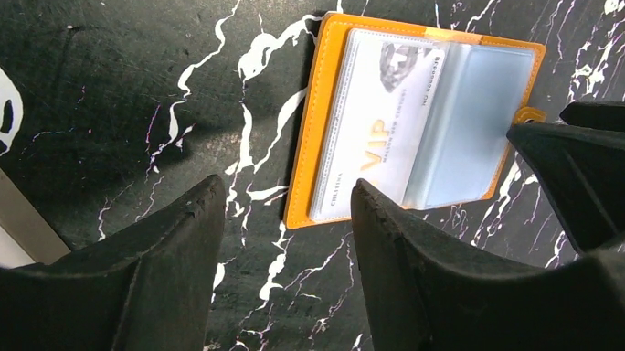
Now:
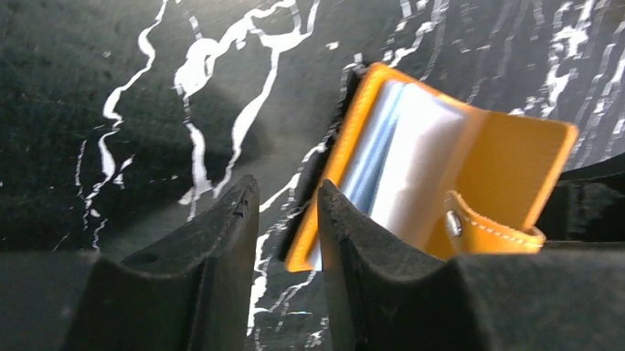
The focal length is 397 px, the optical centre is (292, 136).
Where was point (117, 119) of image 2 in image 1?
[187, 91]
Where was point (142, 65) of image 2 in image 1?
[214, 48]
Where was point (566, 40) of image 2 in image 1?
[585, 78]
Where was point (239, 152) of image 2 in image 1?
[280, 135]
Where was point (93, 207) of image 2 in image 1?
[155, 164]
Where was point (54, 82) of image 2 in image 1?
[145, 53]
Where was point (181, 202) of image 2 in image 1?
[226, 172]
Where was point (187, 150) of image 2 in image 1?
[238, 126]
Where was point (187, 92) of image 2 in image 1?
[246, 77]
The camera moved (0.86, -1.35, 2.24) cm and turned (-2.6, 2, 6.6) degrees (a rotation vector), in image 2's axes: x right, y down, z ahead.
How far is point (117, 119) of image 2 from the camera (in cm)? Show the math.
Same point in image 1: (187, 91)
Lens distortion: small
With the camera's turn undone = (187, 91) rotated by (2.6, -2, -6.6) degrees = (166, 86)
Parallax in x = 166 - 117 = 49 px
Pixels from centre = 166 - 292 = -126 px
Depth = (focal length * move right - pixels from centre * move ahead) / parallax = (397 * 0.86 - (-126) * 2.24) / 49 = (341.42 - (-282.24)) / 49 = 623.66 / 49 = 12.7 cm
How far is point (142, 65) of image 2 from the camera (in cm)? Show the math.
Same point in image 1: (214, 48)
Lens distortion: small
With the camera's turn undone = (214, 48) rotated by (2.6, -2, -6.6) degrees = (188, 39)
Parallax in x = 188 - 142 = 46 px
Pixels from centre = 188 - 292 = -104 px
Depth = (focal length * move right - pixels from centre * move ahead) / parallax = (397 * 0.86 - (-104) * 2.24) / 46 = (341.42 - (-232.96)) / 46 = 574.38 / 46 = 12.5 cm
